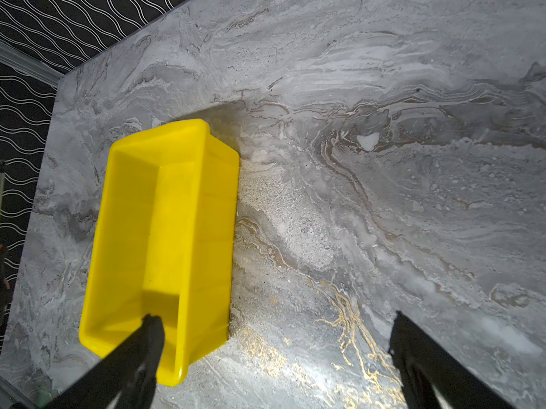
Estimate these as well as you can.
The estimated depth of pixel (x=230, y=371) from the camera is 0.267 meters.
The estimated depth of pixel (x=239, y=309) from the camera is 0.274 meters.
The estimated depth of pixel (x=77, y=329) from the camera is 0.427 meters.
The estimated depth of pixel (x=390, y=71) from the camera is 0.229 meters.
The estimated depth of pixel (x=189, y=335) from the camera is 0.216 meters.
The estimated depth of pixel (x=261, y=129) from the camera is 0.297 meters.
